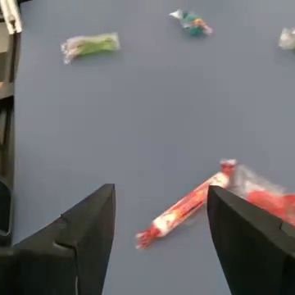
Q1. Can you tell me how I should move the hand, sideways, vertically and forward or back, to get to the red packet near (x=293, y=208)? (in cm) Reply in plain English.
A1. Relative to the gripper's fingertips, the red packet near (x=293, y=208) is positioned 9.1 cm to the right, 4.2 cm down and 5.3 cm forward.

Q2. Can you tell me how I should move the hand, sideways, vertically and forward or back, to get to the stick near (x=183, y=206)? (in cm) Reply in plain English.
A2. Relative to the gripper's fingertips, the stick near (x=183, y=206) is positioned 1.9 cm to the right, 4.4 cm down and 5.9 cm forward.

